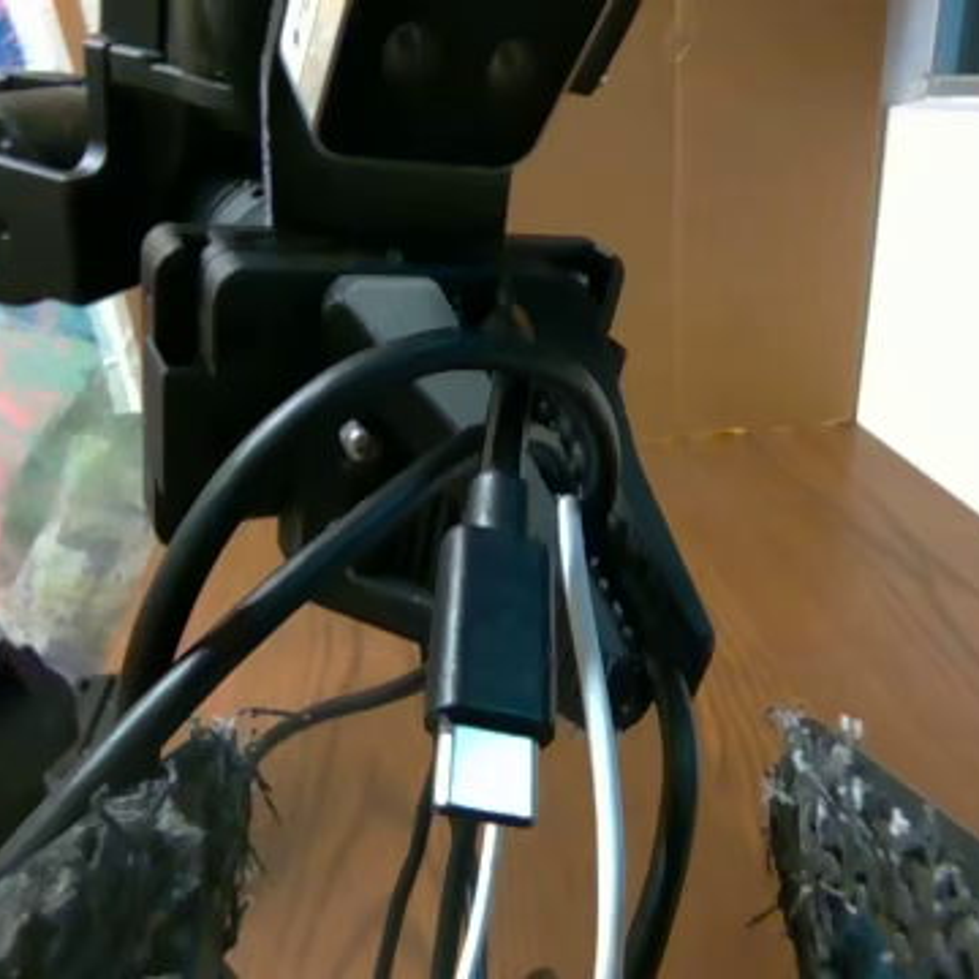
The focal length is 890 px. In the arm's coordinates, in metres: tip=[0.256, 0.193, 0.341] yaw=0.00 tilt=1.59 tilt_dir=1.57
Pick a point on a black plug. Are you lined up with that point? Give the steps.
Black plug: pixel (490, 640)
Where the gripper would land if lowered vertically: (485, 813)
Error right in the picture ≈ 0.001 m
Error up in the picture ≈ 0.017 m
Picture right, in the arm's axes = (cos(yaw), sin(yaw)) = (cos(0.00), sin(0.00)) = (1.000, 0.000)
Picture up, in the arm's axes = (-sin(yaw), cos(yaw)) = (0.000, 1.000)
Move = error right * picture right + error up * picture up = 0.001 * (1.000, 0.000) + 0.017 * (0.000, 1.000) = (0.001, 0.017) m
Goal = tip + move = (0.256, 0.193) + (0.001, 0.017) = (0.257, 0.210) m
Length of the move = sqrt(0.001^2 + 0.017^2) = 0.017 m
Lined up (within 0.02 m)? 0.017 < 0.02, so yes
